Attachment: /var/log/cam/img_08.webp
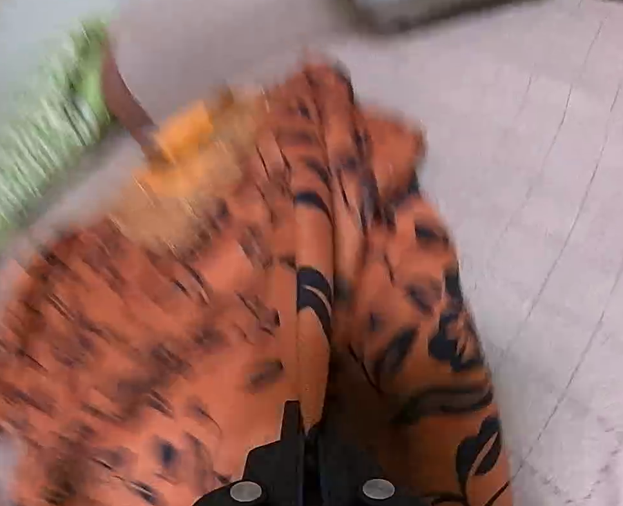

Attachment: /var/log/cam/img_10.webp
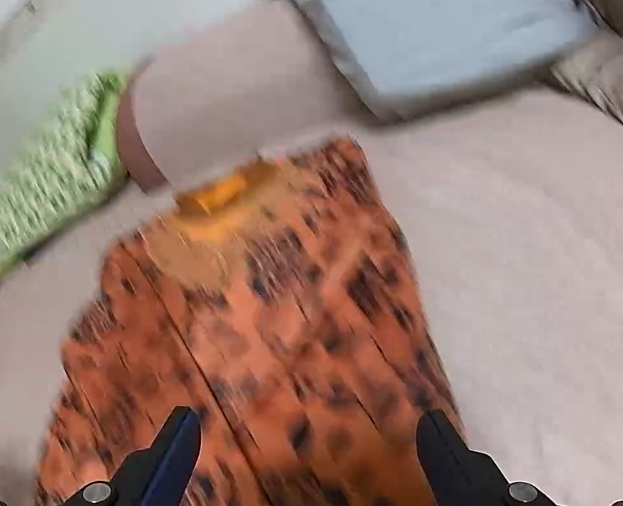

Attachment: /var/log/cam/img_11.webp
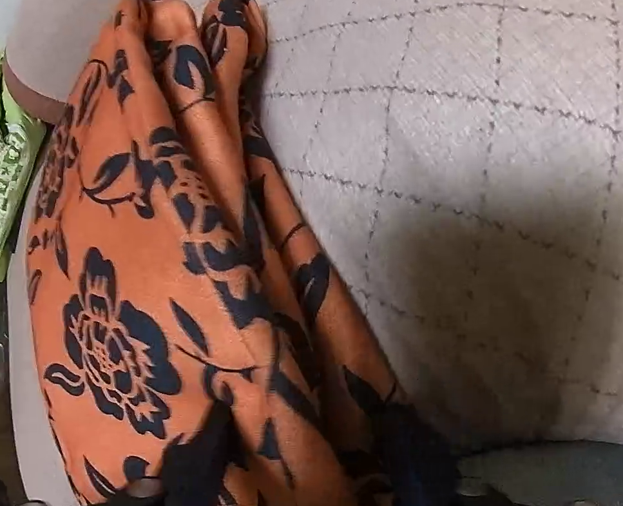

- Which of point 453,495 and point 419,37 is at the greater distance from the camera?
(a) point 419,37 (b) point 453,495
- (a) point 419,37
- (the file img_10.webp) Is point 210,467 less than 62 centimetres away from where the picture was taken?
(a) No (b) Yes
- (b) Yes
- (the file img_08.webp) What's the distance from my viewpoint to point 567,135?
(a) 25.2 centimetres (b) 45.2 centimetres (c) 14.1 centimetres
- (a) 25.2 centimetres
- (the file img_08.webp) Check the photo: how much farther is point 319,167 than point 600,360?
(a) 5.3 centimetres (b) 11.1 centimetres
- (b) 11.1 centimetres
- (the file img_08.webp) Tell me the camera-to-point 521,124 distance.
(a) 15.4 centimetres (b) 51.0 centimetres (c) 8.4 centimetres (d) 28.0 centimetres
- (d) 28.0 centimetres
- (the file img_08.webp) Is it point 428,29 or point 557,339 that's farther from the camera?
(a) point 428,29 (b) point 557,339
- (a) point 428,29
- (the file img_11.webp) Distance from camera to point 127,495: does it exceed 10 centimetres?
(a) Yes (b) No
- (b) No
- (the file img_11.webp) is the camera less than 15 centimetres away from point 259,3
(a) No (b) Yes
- (a) No
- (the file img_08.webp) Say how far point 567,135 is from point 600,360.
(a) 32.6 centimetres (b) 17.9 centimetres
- (b) 17.9 centimetres
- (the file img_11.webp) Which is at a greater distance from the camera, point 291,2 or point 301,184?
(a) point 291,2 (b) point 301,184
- (a) point 291,2
